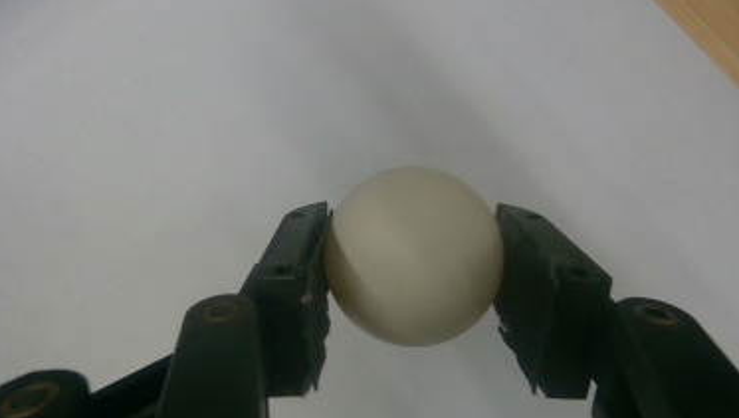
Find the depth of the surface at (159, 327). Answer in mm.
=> about 215 mm
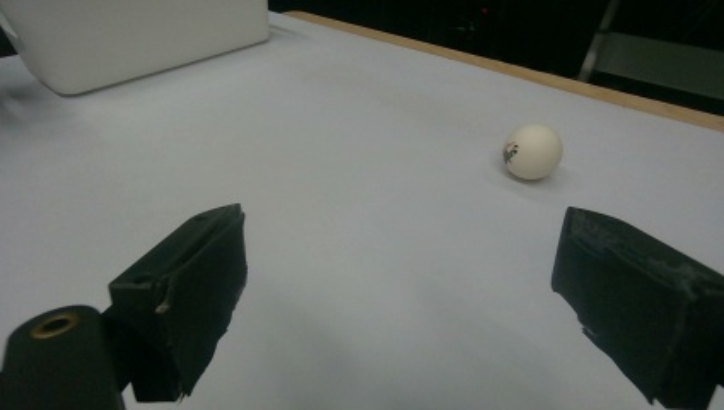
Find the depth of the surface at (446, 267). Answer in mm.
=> about 214 mm
